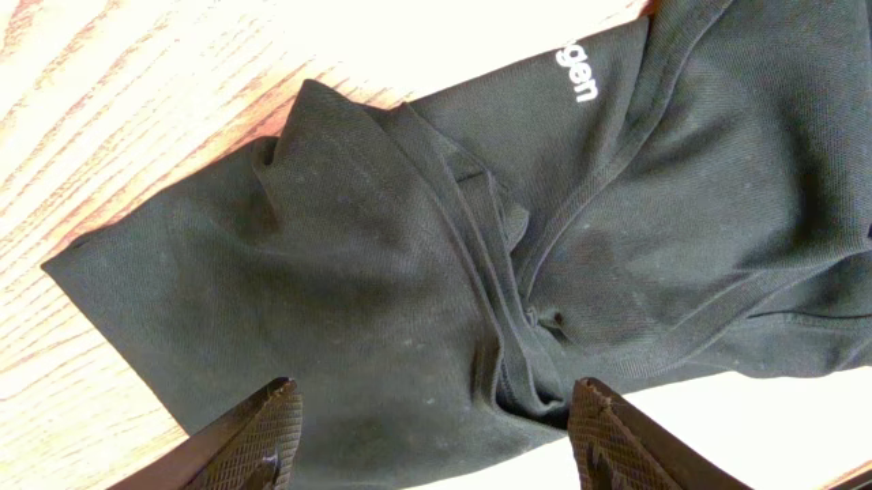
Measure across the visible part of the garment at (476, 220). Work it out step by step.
Physical span ≈ 19.5 cm
Opposite edges: (447, 90), (529, 449)
Apparent span = √((529 − 447)² + (449 − 90)²) = 368 px
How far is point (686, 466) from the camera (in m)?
0.060
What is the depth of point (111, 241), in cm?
20.2
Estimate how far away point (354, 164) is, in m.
0.181
